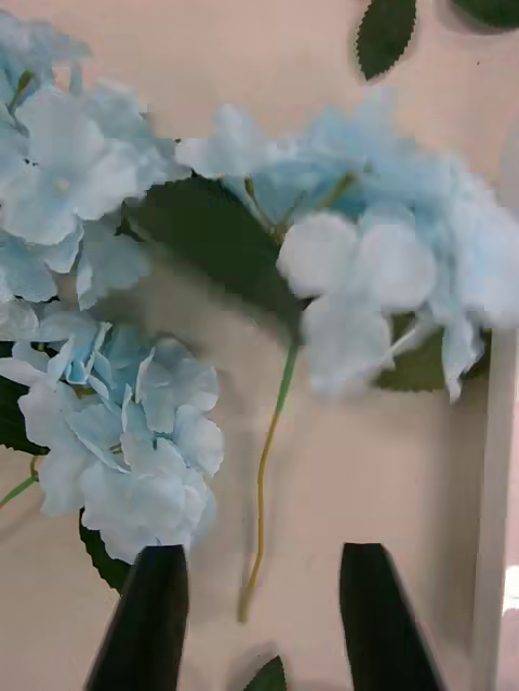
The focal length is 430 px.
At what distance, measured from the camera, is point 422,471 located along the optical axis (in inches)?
10.21

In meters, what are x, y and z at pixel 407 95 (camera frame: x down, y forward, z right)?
(-0.143, 0.238, 0.087)

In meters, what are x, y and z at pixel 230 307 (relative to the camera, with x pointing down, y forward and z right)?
(-0.025, 0.263, -0.014)

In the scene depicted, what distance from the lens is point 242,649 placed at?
28.6 cm

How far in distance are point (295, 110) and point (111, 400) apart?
0.193 m

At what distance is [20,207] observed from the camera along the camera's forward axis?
0.562ft

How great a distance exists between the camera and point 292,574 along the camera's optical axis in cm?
27.6

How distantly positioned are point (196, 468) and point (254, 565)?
0.099m

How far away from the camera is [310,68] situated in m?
0.242

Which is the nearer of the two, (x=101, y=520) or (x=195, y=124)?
(x=101, y=520)

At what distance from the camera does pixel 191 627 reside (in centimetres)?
28.8

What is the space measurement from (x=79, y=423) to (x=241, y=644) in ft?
0.675

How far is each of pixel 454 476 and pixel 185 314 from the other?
7.60 inches

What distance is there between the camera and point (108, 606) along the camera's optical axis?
0.294m

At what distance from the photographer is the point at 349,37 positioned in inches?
9.37

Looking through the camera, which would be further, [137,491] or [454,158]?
[454,158]

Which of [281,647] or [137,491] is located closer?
[137,491]
